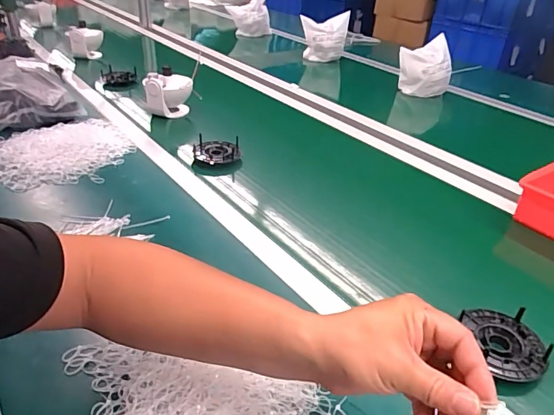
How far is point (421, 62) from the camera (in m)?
1.28
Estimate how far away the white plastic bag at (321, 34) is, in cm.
158.9
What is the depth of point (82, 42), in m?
1.44
